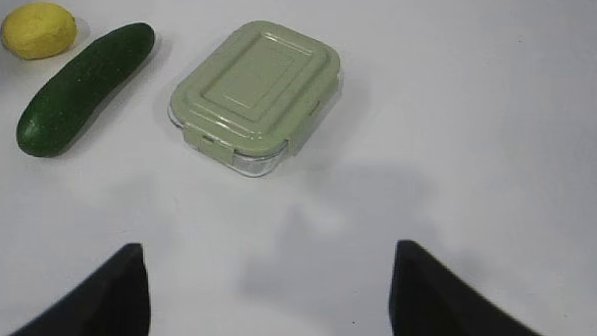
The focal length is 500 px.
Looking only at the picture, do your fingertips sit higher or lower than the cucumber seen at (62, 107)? lower
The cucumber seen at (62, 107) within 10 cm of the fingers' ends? no
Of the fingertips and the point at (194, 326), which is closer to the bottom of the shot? the point at (194, 326)
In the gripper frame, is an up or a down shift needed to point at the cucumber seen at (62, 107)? down
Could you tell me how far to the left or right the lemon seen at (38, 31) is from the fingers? 20.6 cm to the left
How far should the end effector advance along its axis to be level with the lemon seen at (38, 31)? approx. 38.6 cm
